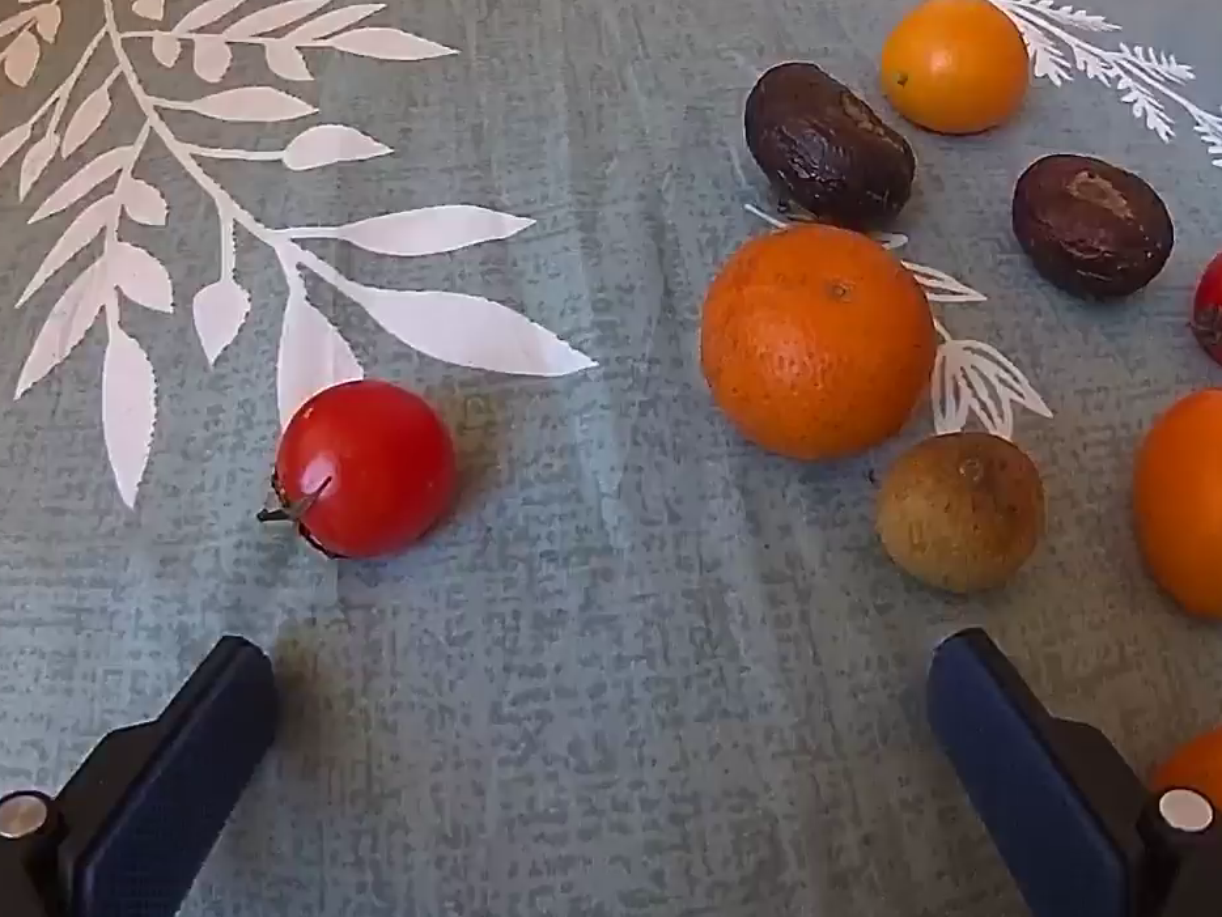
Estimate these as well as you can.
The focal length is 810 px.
If the image were flipped top to bottom before planning, on which side, left or right, would the orange fruit seen at (817, 338) appear?
=> right
After a pan to centre the red tomato seen at (365, 462) that goes twice as far as needed, on which side of centre does the red tomato seen at (365, 462) end up, left or right?
=> right
Suppose a pointer is wrongly resting on the orange fruit seen at (817, 338) instead of the red tomato seen at (365, 462). To fix it, should it slide left or right in the picture?
=> left
